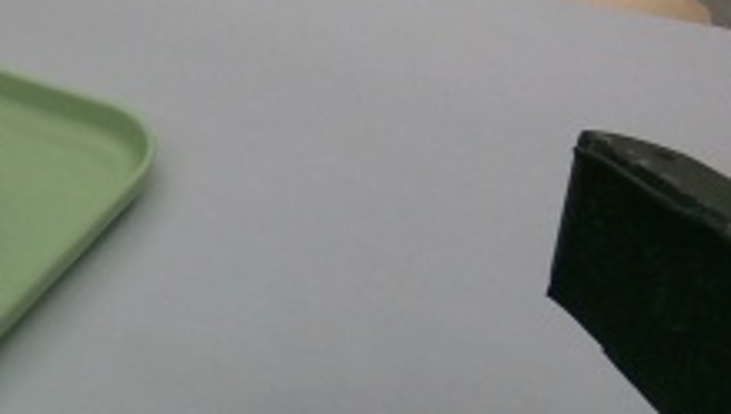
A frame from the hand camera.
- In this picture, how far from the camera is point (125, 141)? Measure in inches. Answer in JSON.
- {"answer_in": 10.0}
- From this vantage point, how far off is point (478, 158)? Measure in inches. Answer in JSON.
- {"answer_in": 11.3}
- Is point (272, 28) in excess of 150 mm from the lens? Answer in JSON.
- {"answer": true}
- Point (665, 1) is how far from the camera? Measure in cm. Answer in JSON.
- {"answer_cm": 48.6}
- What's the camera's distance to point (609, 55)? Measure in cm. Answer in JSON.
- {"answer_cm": 37.1}
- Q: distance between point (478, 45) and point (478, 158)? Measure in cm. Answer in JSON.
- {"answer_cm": 10.0}
